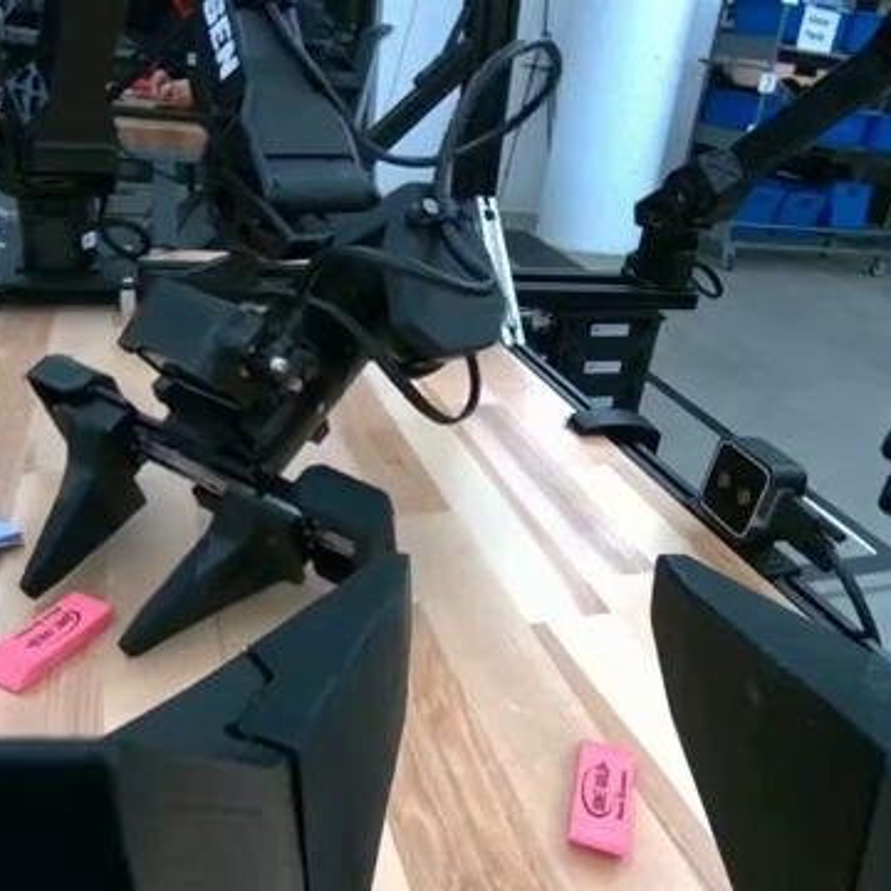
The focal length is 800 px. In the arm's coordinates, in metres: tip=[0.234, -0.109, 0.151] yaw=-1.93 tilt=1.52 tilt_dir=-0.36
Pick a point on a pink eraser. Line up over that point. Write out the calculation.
Pink eraser: at (23, 657)
Spot straight below the gripper: below the image
Gap right in the image: about -0.158 m
Gap up in the image: about 0.149 m
Image right, in the arm's axes = (cos(yaw), sin(yaw)) = (cos(-1.93), sin(-1.93)) = (-0.352, -0.936)
Image up, in the arm's axes = (-sin(yaw), cos(yaw)) = (0.936, -0.352)
Move = gap right * image right + gap up * image up = -0.158 * (-0.352, -0.936) + 0.149 * (0.936, -0.352) = (0.195, 0.095) m
Target = tip + move = (0.234, -0.109) + (0.195, 0.095) = (0.429, -0.014) m
Distance to move = sqrt(0.195^2 + 0.095^2) = 0.217 m
Lined up before the move (within 0.02 m)? 0.217 >= 0.02, so no
